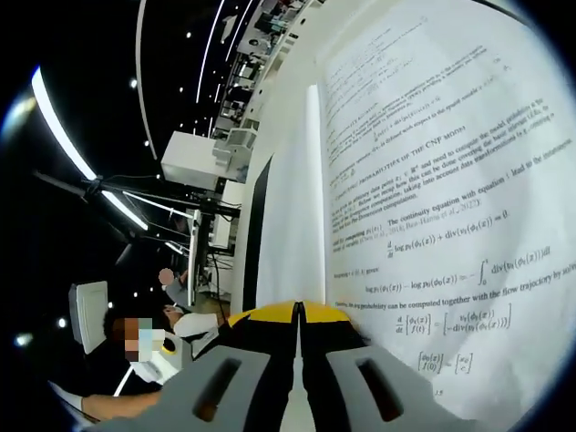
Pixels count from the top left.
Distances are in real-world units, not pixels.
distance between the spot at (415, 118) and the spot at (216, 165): 4550 mm.
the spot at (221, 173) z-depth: 4144 mm.
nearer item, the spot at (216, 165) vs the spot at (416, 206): The spot at (416, 206).
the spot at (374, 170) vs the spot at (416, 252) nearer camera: The spot at (416, 252).
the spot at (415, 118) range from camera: 68 mm.
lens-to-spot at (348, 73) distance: 126 mm.
